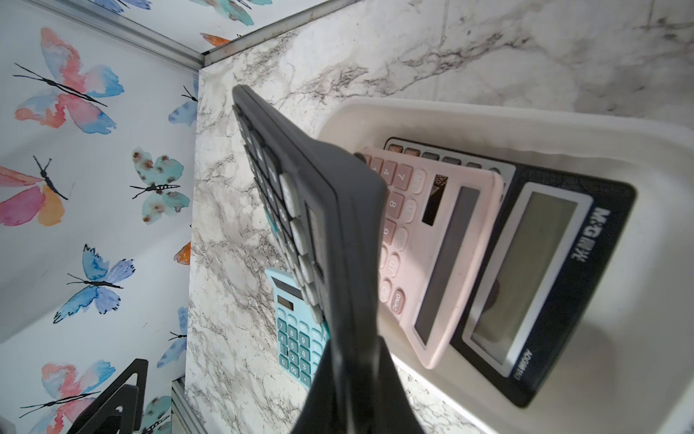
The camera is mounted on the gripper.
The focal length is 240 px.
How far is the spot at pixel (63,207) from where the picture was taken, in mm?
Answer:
440
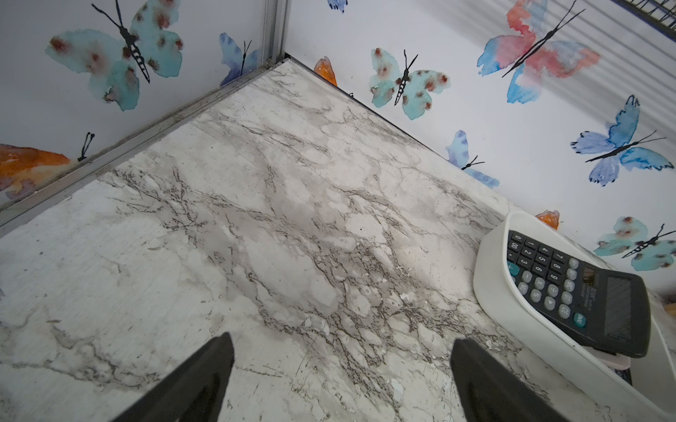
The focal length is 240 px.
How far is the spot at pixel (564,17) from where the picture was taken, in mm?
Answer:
328
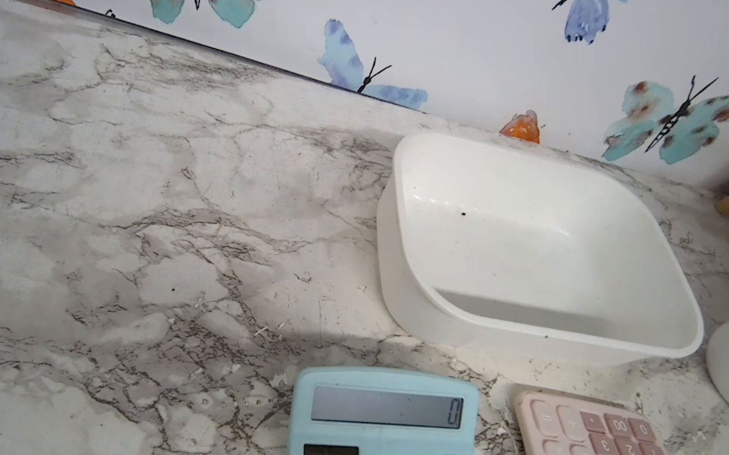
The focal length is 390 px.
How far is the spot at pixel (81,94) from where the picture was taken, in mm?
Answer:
314
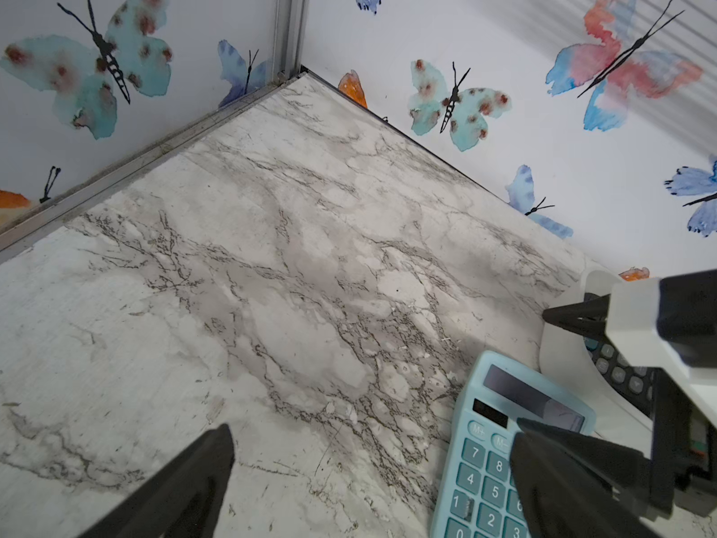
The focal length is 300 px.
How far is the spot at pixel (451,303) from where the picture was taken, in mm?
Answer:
329
